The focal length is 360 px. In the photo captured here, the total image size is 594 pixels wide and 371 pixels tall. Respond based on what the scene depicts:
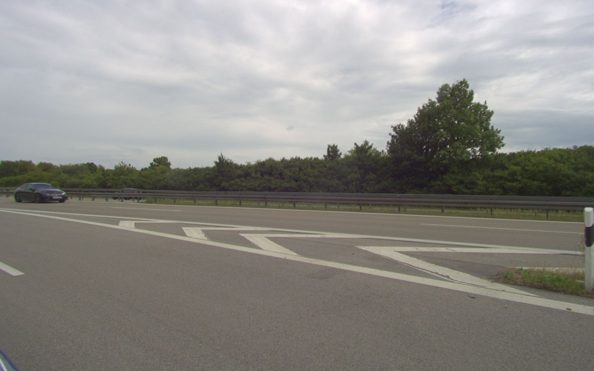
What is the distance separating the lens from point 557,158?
105ft

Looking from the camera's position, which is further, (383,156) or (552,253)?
(383,156)

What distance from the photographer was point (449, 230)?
36.1ft

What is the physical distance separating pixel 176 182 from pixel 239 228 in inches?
1703

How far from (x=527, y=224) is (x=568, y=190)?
22.7 metres

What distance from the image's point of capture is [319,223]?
1291 cm

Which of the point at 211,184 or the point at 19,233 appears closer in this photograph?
the point at 19,233

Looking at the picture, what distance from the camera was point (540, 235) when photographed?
10412 mm

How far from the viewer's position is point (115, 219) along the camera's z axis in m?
14.5

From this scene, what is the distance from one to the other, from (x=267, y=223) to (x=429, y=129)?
28390 millimetres

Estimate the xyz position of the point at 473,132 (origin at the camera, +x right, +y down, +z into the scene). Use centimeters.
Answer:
(1697, -500, 3546)

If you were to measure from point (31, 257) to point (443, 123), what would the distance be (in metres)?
35.3

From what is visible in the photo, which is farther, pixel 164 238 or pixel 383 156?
pixel 383 156

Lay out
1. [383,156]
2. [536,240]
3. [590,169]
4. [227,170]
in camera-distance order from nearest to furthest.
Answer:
[536,240], [590,169], [383,156], [227,170]

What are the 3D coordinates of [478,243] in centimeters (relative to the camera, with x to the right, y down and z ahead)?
(423, 130, 866)

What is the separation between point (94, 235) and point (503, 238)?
1099 cm

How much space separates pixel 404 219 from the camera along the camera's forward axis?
48.7 feet

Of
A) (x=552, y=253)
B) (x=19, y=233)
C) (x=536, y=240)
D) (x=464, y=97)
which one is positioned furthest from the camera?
(x=464, y=97)

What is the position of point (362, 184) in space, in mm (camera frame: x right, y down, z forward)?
(7203, -118, 40626)

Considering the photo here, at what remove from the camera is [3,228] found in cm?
1198

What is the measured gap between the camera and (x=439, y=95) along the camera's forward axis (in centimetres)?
3694

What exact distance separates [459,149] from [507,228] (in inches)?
1060

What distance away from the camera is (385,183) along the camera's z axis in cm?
3795
